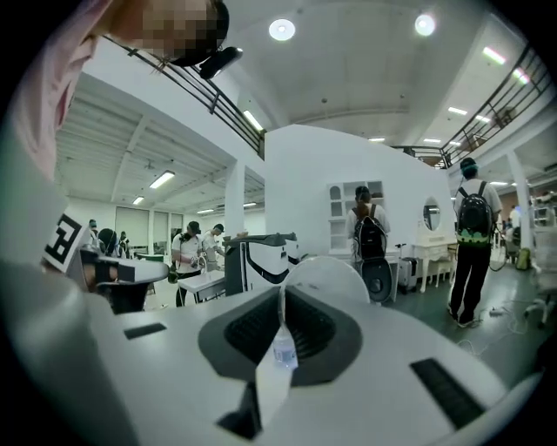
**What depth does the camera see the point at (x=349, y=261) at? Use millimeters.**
Roughly 1578 millimeters

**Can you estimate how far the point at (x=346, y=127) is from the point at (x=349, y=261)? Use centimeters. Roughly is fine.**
Roughly 620 centimeters

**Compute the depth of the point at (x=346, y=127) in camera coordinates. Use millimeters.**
Roughly 4914 millimeters

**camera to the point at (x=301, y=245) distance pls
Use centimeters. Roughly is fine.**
Roughly 237 centimeters

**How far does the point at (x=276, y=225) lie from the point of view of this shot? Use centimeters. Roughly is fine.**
Roughly 260 centimeters

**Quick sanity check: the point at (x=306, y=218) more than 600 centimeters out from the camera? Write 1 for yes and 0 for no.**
0

